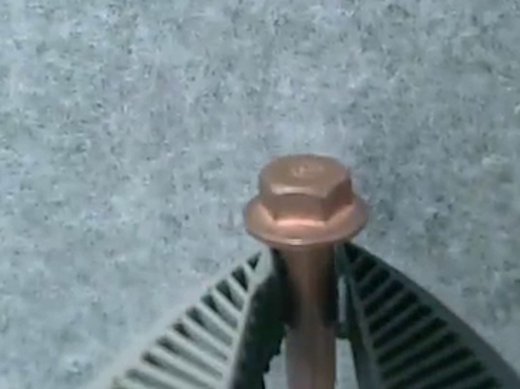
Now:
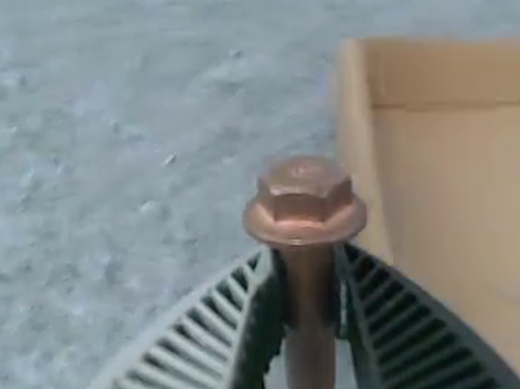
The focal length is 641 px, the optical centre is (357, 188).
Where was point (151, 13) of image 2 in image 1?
out of view
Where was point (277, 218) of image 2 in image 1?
moved
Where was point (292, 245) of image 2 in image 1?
moved
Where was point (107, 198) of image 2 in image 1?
[438, 132]
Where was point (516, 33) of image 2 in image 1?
out of view
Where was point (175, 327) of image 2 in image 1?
on the gripper
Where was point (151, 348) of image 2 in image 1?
on the gripper
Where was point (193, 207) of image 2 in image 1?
out of view
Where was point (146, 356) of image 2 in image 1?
on the gripper
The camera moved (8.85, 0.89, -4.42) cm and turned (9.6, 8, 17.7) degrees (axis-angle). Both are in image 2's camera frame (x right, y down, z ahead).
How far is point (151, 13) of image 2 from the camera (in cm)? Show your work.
Same point in image 1: out of view, so can't triangulate
Depth by eye ~ 28.0 cm
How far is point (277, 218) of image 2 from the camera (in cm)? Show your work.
Same point in image 1: it moved, so can't triangulate
Depth by eye ~ 10.8 cm
